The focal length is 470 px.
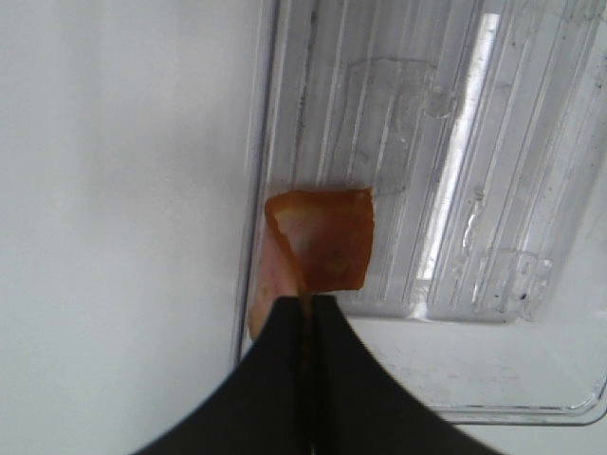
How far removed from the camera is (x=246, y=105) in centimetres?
16.4

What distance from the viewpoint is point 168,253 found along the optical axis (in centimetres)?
18.1

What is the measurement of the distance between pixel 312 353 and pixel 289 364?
0.02 metres

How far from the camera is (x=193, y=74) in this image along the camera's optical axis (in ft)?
0.52

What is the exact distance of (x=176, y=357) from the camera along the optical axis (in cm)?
19.7

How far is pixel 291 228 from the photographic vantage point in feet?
0.58

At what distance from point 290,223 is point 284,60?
0.06m

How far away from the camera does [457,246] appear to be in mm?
194

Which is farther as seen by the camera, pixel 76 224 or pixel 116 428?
pixel 116 428

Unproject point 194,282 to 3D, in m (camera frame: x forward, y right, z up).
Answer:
(0.186, -0.042, -0.030)

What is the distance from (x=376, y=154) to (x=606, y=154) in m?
0.09

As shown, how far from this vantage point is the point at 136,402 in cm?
20.3

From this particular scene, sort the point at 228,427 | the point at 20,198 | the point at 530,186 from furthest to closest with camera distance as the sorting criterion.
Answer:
the point at 530,186
the point at 20,198
the point at 228,427

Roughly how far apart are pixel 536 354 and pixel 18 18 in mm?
246

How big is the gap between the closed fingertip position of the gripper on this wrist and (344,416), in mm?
53

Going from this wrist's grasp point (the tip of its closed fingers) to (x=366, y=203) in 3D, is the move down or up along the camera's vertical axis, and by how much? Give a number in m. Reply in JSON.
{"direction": "up", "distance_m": 0.033}

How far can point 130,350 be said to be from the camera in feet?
0.64

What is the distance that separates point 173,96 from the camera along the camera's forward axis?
16.1cm

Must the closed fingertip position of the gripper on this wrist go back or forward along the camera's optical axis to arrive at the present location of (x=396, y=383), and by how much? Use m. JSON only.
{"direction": "back", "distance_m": 0.042}

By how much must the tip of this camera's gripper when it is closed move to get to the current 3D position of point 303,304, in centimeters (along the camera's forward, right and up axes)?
(-1.0, 0.0, 0.9)

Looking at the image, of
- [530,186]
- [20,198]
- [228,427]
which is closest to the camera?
[228,427]

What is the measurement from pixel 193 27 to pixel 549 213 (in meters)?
0.15

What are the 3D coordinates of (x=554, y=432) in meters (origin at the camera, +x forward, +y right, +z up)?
(0.239, 0.128, -0.115)

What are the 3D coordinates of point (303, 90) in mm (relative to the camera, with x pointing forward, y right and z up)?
(165, 0, 41)

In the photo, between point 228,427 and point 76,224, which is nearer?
point 228,427

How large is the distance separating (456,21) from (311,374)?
12.7 cm
